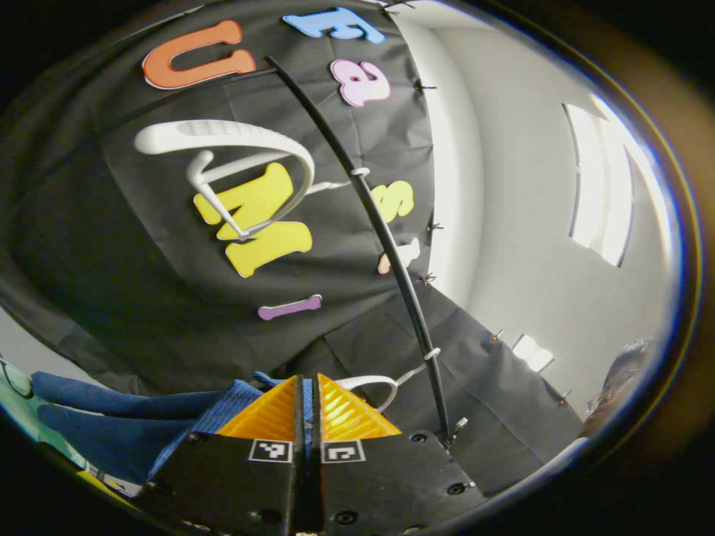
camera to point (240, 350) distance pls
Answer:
83.3cm
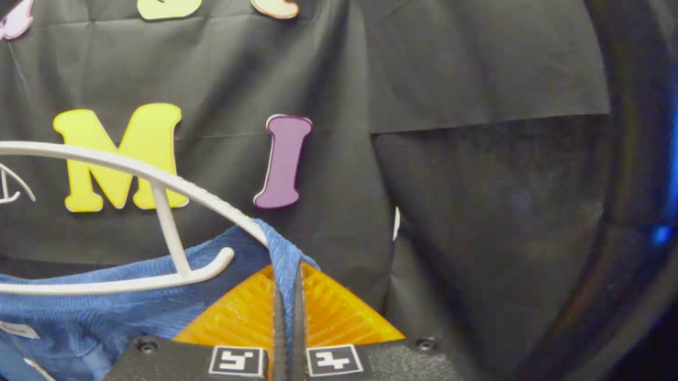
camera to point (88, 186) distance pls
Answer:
51.3cm
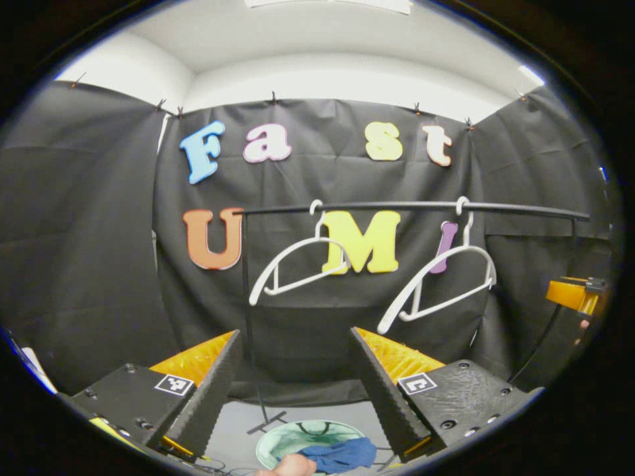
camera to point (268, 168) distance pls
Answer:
79.0cm
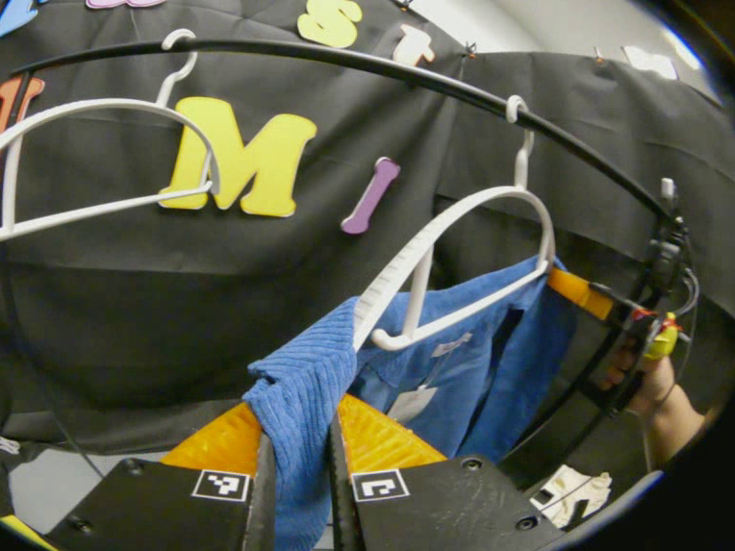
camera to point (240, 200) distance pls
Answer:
61.2cm
